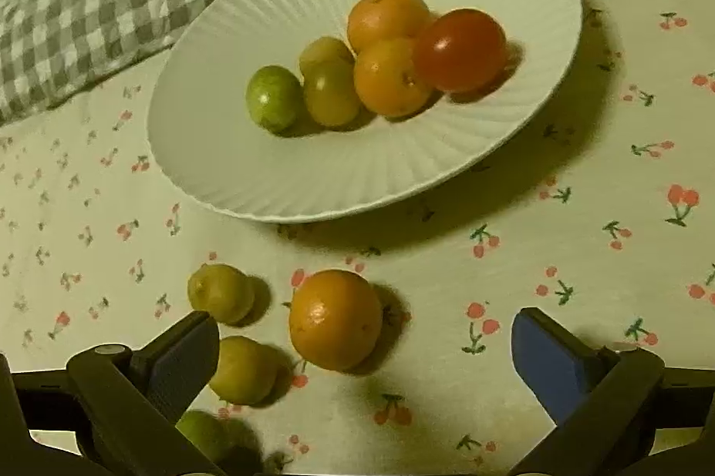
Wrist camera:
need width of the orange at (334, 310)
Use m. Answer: 0.031 m or so.
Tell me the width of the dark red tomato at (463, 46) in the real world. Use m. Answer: 0.037 m
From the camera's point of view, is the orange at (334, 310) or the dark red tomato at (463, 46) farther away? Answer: The dark red tomato, by depth.
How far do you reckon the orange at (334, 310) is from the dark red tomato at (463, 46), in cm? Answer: My estimate is 10.9 cm.
